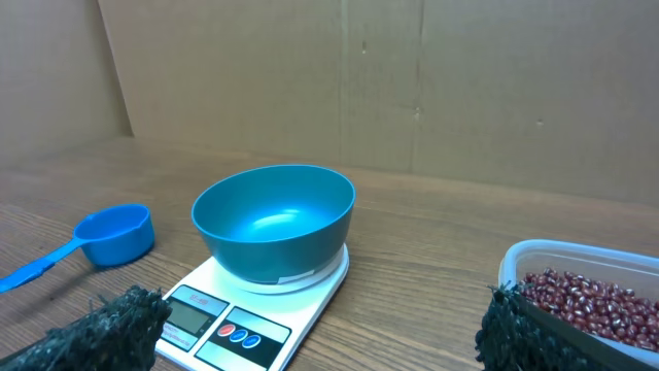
1. The white scale at pixel (239,324) is on the left or the right of the end effector?
a: right
b: left
b
2. The bowl at pixel (271,214) is on the left or the right of the end effector?
a: left
b: right
a
3. Is the white scale at pixel (239,324) beyond where the jaws end up after a 8.5 cm advance along their pointing direction?
a: No
b: Yes
b
4. Need depth of the bowl at pixel (271,214) from the camera.
a: 21.1 cm
b: 42.1 cm
c: 10.6 cm
d: 84.0 cm
b
5. Am I supposed to move up or down in my camera frame to point at the white scale at pixel (239,324)?
a: down
b: up
a
